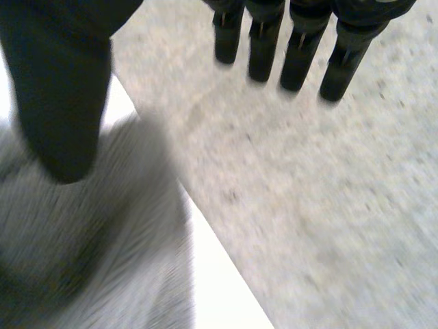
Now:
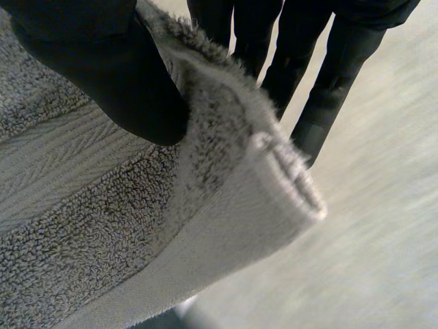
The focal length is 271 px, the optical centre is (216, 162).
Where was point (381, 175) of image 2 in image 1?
out of view
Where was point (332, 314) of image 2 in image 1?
out of view
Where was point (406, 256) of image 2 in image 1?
out of view
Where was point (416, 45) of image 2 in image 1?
out of view
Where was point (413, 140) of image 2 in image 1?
out of view
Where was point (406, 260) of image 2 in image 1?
out of view
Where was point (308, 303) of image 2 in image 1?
out of view
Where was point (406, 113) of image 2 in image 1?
out of view
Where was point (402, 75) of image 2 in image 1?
out of view
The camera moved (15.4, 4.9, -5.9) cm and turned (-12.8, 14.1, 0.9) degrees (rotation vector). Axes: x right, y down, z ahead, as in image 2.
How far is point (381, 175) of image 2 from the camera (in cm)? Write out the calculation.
In image 1: out of view, so can't triangulate
Depth by eye ≈ 55.0 cm
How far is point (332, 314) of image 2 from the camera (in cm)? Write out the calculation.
In image 1: out of view, so can't triangulate
Depth by eye ≈ 61.8 cm
